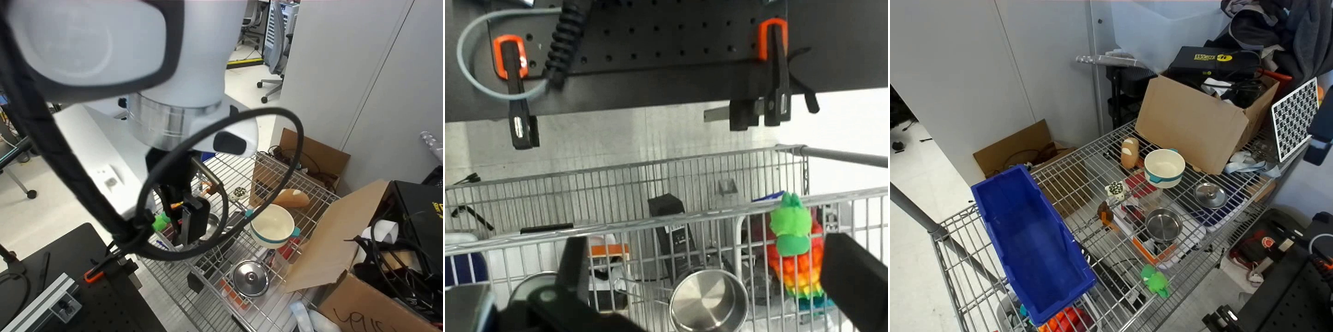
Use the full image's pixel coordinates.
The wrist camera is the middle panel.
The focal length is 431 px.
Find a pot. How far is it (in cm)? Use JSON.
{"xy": [708, 309], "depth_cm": 52.9}
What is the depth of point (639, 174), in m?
1.202
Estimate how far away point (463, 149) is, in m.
1.174
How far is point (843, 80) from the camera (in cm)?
48.1
